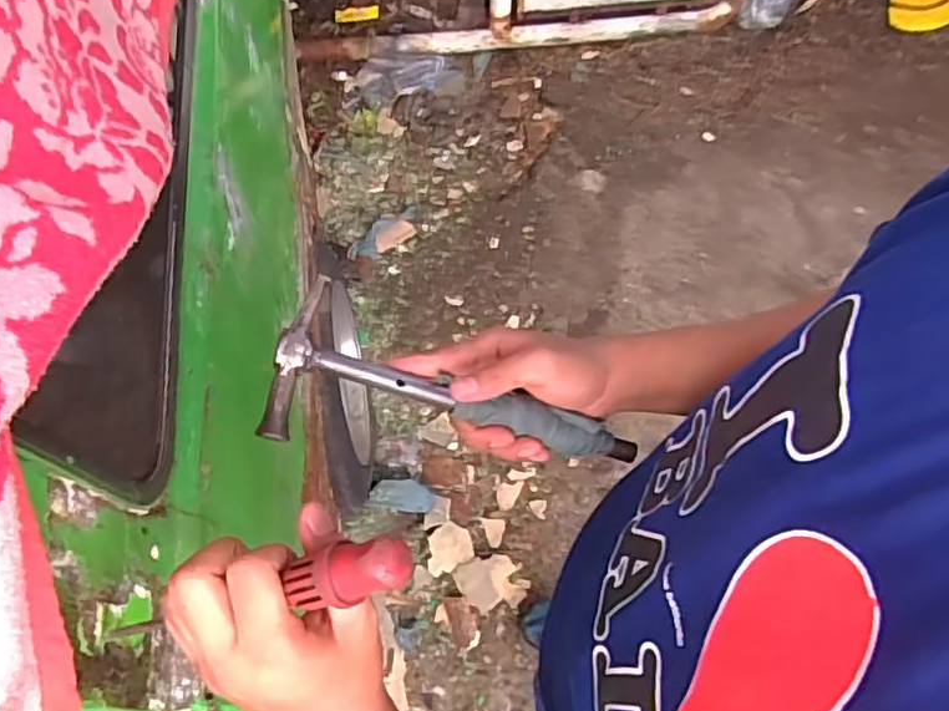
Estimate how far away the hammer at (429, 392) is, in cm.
45.5
